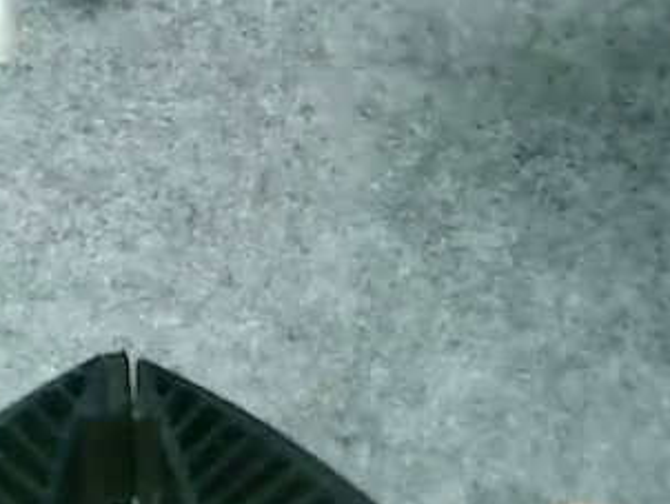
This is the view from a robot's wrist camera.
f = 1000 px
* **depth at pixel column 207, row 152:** 218 millimetres
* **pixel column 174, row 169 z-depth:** 220 millimetres
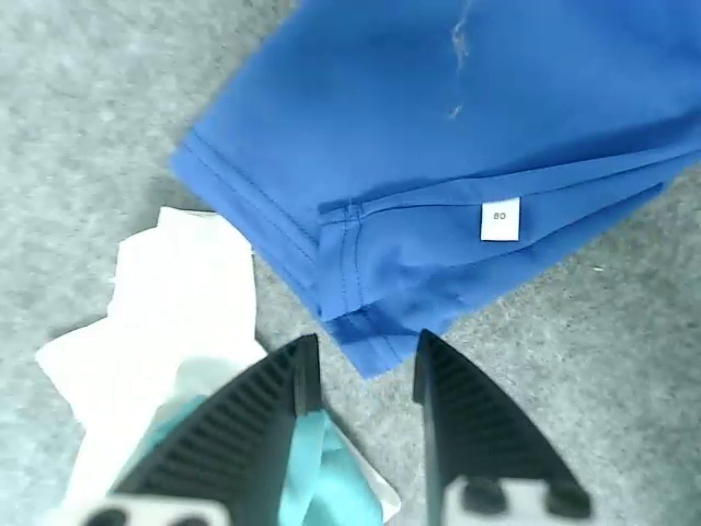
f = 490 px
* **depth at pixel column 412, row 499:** 251 millimetres
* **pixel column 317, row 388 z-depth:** 122 millimetres
